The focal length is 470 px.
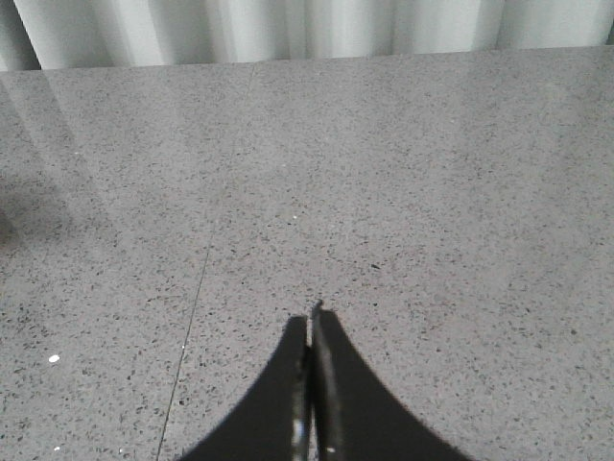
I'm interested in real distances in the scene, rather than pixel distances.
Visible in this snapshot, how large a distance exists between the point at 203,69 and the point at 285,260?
35.5 centimetres

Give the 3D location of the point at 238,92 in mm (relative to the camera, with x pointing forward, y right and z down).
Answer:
(550, -76, -147)

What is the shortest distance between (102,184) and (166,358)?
0.205 meters

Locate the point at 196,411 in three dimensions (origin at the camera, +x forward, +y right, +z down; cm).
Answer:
(26.3, -6.0, 10.6)

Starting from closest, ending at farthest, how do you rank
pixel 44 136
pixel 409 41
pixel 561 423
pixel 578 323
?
pixel 561 423
pixel 578 323
pixel 44 136
pixel 409 41

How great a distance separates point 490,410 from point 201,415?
0.156 m

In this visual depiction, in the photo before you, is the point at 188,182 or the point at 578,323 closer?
the point at 578,323

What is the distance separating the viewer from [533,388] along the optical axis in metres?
0.263

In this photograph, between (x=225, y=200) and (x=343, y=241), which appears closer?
(x=343, y=241)

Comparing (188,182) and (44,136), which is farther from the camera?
(44,136)

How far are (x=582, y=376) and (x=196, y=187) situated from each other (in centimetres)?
31.4

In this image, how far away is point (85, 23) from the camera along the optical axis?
0.614 meters

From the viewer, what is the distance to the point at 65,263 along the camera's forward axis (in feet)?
1.162

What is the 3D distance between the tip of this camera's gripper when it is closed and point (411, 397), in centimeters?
17.0

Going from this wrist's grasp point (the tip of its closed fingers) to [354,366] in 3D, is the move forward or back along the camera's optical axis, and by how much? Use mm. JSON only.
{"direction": "back", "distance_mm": 30}

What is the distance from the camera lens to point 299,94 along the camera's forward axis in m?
0.538

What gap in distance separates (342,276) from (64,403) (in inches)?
7.28

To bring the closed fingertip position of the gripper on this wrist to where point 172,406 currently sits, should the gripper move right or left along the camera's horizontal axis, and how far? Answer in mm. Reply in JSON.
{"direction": "left", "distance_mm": 76}

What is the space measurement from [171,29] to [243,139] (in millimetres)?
226

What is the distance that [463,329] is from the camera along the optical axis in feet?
0.961

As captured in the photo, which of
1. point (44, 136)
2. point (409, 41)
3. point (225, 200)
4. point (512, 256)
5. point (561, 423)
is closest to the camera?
point (561, 423)

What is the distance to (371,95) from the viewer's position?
52.8 cm

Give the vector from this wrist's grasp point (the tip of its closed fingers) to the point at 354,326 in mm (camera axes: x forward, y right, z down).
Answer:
(182, 29, 35)

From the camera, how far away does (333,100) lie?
0.524 meters

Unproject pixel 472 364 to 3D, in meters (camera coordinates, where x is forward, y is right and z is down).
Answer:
(0.276, 0.098, 0.084)

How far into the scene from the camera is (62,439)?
0.255 m

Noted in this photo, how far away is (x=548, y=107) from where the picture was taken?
1.606ft
